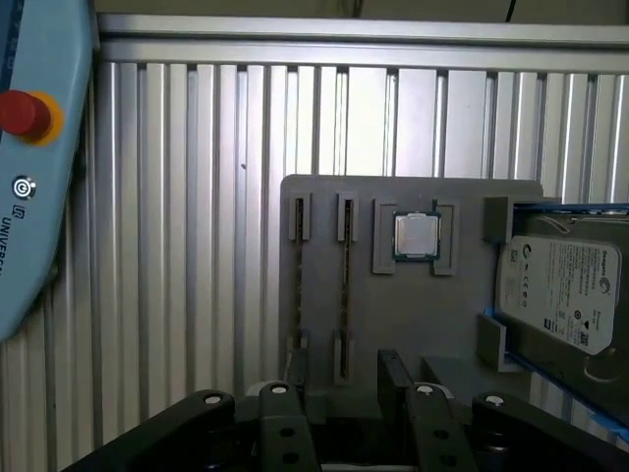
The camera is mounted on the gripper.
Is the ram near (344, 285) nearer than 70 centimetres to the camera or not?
Yes

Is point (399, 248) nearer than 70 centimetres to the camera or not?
Yes

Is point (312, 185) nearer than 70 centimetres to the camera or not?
Yes

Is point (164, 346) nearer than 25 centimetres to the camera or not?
No

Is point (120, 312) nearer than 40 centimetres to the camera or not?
Yes

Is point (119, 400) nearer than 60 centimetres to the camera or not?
Yes

